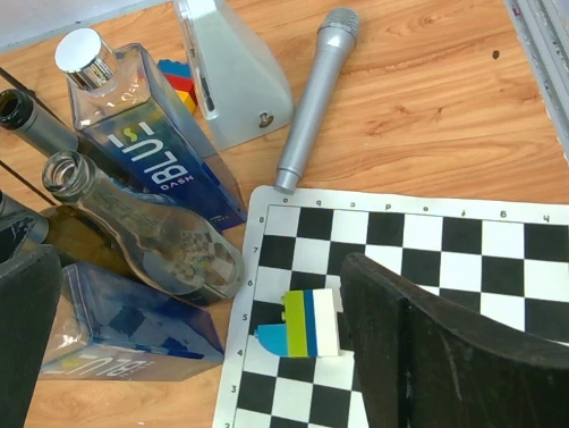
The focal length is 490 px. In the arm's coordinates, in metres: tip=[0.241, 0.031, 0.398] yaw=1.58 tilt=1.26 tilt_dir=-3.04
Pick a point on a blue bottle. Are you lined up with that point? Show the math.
Blue bottle: pixel (130, 336)
Where the gripper would land if lowered straight down: (318, 347)
Offset right in the picture ≈ -0.105 m
Offset up in the picture ≈ -0.004 m
Picture right, in the arm's axes = (cos(yaw), sin(yaw)) = (cos(1.58), sin(1.58)) = (-0.009, 1.000)
Picture up, in the arm's axes = (-sin(yaw), cos(yaw)) = (-1.000, -0.009)
Move = offset right * picture right + offset up * picture up = -0.105 * (-0.009, 1.000) + (-0.004) * (-1.000, -0.009) = (0.005, -0.105) m
New position = tip + move = (0.241, 0.031) + (0.005, -0.105) = (0.246, -0.074) m
Distance to move = sqrt(0.005^2 + (-0.105)^2) = 0.105 m
Lined up (within 0.02 m)? 0.105 >= 0.02, so no
